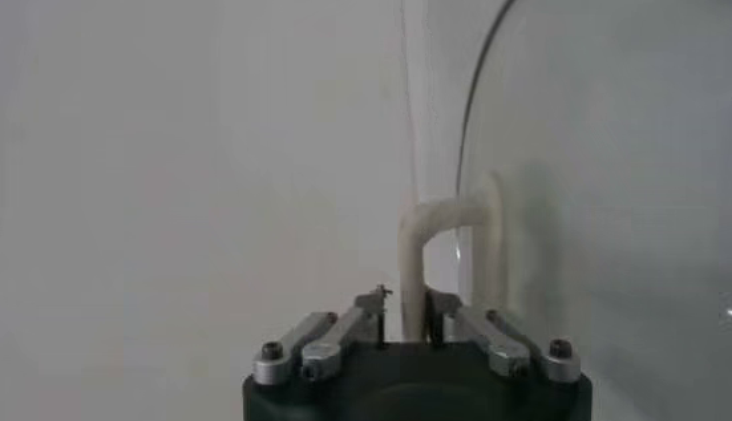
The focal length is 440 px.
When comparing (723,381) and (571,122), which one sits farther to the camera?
(571,122)

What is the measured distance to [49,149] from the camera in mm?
517

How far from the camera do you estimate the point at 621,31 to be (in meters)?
0.142

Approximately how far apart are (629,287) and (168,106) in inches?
20.58

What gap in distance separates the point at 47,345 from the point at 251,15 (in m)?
0.466

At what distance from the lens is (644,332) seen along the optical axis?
0.143 m

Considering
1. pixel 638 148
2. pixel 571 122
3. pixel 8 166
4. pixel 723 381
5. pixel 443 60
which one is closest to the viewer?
pixel 723 381

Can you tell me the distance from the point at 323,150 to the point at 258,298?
204 millimetres

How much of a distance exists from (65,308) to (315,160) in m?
0.348

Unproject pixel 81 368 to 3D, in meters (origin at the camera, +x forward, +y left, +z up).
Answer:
(0.543, 0.345, -0.191)

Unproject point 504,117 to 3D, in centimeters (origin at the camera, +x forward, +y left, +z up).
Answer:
(24.4, -7.9, 5.3)

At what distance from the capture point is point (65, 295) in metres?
0.533

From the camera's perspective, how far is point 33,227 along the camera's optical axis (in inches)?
20.56

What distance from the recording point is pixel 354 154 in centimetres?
55.3

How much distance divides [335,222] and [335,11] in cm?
26.2

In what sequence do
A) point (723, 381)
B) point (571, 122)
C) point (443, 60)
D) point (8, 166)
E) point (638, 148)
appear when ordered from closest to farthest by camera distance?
point (723, 381) → point (638, 148) → point (571, 122) → point (443, 60) → point (8, 166)

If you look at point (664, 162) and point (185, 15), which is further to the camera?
point (185, 15)

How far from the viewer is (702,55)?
112mm

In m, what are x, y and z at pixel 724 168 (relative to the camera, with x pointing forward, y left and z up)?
(0.108, -0.092, 0.011)

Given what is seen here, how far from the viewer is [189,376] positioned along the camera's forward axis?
0.559 meters

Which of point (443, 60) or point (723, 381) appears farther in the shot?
point (443, 60)

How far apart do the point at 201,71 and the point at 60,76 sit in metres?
0.158

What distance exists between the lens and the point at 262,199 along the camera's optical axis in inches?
21.61
